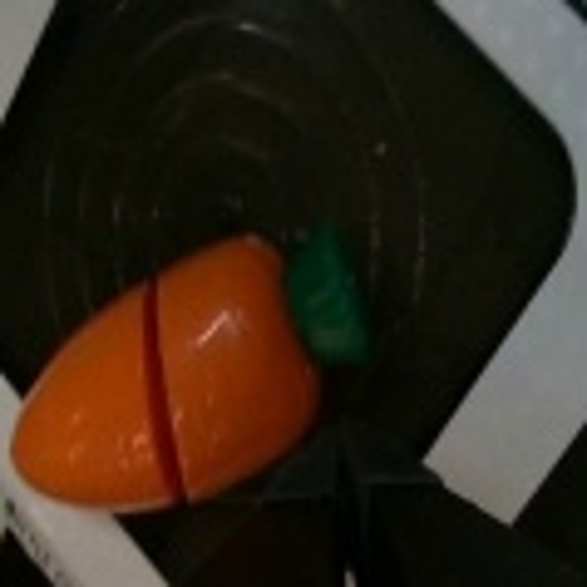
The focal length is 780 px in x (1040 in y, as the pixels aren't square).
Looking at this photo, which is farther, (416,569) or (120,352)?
(120,352)

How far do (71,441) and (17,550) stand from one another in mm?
47

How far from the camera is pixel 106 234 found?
0.19m

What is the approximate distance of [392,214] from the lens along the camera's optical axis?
16.7 cm

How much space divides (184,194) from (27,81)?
0.148 ft

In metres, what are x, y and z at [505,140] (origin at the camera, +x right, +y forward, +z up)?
(0.042, 0.156, 0.023)

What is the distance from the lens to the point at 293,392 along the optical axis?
0.16 m

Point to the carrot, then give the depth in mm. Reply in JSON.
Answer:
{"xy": [180, 387], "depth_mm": 162}

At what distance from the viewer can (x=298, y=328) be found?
0.17 metres

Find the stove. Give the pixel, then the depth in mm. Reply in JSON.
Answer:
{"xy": [22, 81], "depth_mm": 190}

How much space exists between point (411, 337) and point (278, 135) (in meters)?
0.04

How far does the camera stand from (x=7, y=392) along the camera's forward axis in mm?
196

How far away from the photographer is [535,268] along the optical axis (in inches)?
6.16

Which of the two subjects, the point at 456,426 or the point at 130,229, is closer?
the point at 456,426

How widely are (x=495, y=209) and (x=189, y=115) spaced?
0.07 m

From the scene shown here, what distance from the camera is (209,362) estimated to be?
16.1cm

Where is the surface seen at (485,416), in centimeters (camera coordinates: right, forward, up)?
(3.9, 15.6, -1.9)

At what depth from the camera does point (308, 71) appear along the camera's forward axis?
0.17m

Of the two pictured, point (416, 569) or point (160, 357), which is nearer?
point (416, 569)
